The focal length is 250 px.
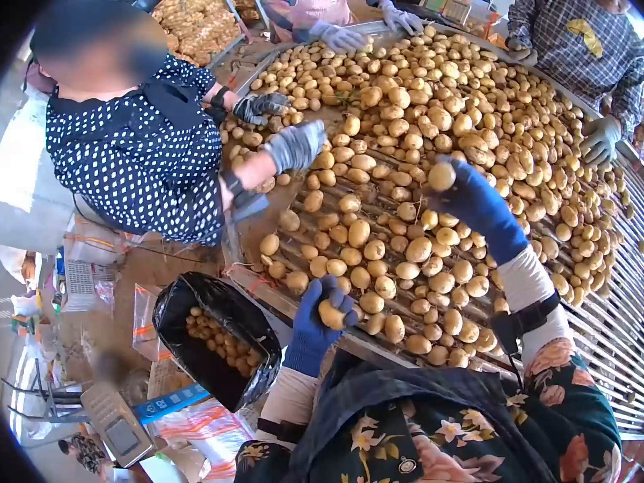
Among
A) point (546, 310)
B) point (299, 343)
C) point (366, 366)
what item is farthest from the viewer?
point (366, 366)

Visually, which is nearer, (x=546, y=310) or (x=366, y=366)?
(x=546, y=310)

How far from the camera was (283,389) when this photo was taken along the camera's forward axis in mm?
328

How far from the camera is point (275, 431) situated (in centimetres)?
29.1

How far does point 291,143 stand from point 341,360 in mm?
476

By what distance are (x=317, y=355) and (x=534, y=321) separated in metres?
0.343

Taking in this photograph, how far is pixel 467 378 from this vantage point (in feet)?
0.731

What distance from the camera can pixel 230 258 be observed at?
498 mm

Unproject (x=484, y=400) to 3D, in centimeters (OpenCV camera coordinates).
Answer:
(16.2, 16.3, 17.1)

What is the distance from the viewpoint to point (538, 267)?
0.243 metres

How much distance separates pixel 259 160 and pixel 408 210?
28.8 centimetres

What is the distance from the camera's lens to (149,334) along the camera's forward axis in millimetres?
893

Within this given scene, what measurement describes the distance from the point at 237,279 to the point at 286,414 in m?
0.282

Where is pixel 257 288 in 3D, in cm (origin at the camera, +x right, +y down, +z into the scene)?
(-12.6, 9.0, 46.5)

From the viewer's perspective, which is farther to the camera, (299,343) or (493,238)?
(299,343)

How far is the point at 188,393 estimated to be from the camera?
67.6cm

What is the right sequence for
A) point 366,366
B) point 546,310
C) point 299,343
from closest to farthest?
point 546,310, point 299,343, point 366,366

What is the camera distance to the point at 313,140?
421 millimetres

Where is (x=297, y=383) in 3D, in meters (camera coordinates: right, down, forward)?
(-0.042, 0.221, 0.339)

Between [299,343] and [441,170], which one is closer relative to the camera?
[441,170]

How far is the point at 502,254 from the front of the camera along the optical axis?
28.9cm

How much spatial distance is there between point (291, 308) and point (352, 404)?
0.237 m

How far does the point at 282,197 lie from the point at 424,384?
1.524ft
